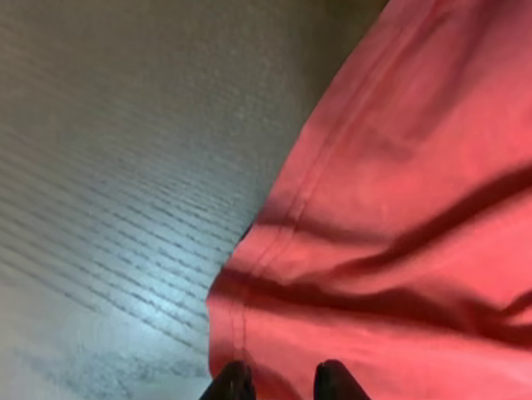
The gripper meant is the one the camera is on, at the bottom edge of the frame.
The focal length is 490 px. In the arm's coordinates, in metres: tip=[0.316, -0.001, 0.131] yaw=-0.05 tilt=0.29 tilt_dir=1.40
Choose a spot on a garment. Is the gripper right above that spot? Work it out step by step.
Garment: pixel (501, 248)
Spot straight below the gripper: (273, 233)
Gap right in the picture: about 0.111 m
Gap up in the picture: about -0.007 m
Picture right, in the arm's axes = (cos(yaw), sin(yaw)) = (cos(-0.05), sin(-0.05)) = (0.999, -0.050)
Picture up, in the arm's axes = (-sin(yaw), cos(yaw)) = (0.050, 0.999)
Move = gap right * picture right + gap up * picture up = 0.111 * (0.999, -0.050) + (-0.007) * (0.050, 0.999) = (0.111, -0.013) m
Goal = tip + move = (0.316, -0.001) + (0.111, -0.013) = (0.427, -0.014) m
Distance to move = sqrt(0.111^2 + (-0.013)^2) = 0.112 m
Lined up (within 0.02 m)? 0.112 >= 0.02, so no
